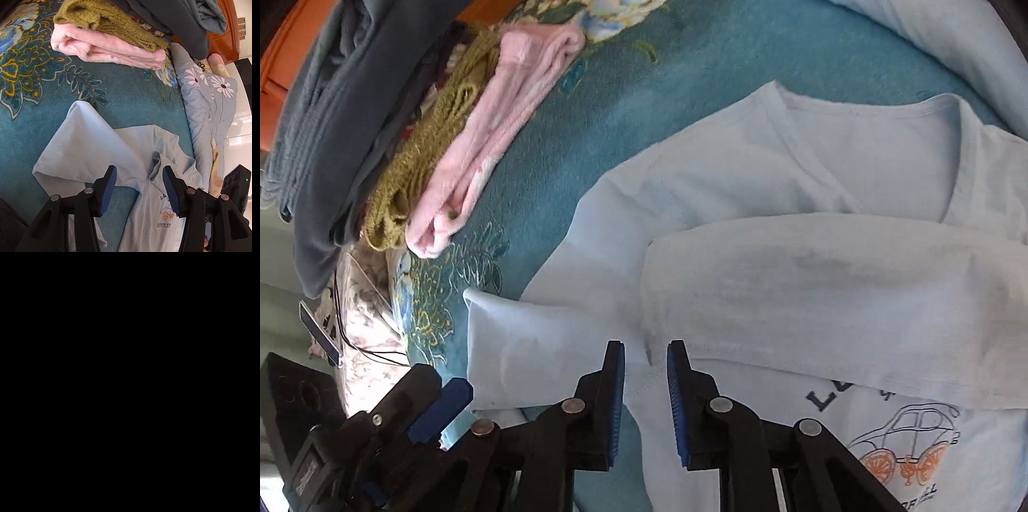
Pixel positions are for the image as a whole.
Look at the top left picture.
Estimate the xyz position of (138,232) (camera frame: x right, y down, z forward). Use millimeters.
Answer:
(18, 209, 163)

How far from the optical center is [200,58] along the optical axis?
0.216m

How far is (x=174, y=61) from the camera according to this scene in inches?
18.37

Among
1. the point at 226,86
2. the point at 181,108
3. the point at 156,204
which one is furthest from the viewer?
the point at 226,86

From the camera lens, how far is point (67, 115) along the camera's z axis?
0.148 m

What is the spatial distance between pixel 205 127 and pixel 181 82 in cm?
22.1

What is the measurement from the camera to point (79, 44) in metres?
0.157

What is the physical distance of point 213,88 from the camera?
65.7cm

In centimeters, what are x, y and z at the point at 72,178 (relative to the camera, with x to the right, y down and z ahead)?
(-6.5, 6.0, 12.0)

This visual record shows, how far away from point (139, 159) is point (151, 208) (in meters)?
0.124

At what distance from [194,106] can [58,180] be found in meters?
0.492

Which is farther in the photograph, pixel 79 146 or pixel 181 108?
pixel 181 108

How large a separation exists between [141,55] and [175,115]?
235 mm

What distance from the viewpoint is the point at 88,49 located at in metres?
0.172

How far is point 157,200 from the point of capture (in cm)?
23.5

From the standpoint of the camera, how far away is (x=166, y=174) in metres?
0.097

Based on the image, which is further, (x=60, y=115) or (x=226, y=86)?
(x=226, y=86)
